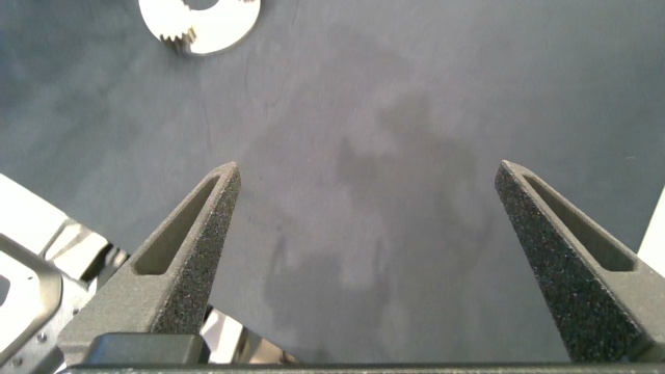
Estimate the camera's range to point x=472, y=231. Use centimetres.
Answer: 37.3 cm
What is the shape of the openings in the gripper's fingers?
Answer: The openings are roughly triangular.
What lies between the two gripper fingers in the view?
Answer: Only the dark surface
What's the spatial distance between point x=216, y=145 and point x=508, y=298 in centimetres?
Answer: 36.0 cm
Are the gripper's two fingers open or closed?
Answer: The gripper's two fingers are open.
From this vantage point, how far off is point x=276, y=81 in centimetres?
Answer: 38.8 cm
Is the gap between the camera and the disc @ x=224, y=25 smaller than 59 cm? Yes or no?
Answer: Yes
